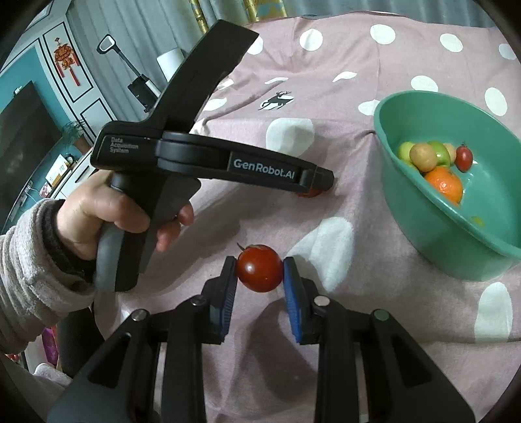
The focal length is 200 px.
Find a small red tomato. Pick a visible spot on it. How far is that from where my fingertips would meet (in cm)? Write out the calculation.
Where the fingertips would meet: at (263, 267), depth ≈ 12.9 cm
Small red tomato: at (259, 266), depth ≈ 10.8 cm
Forward = object depth − fingertip depth = 10.8 − 12.9 = -2.1 cm
Right of the fingertips ≈ -0.2 cm
Down from the fingertips ≈ -0.7 cm
Straight-line distance = √(forward² + right² + down²) = √((-2.1)² + (-0.2)² + (-0.7)²) = 2.2 cm
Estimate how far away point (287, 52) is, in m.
0.433
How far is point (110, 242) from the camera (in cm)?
10.5
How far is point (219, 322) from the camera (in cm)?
6.9
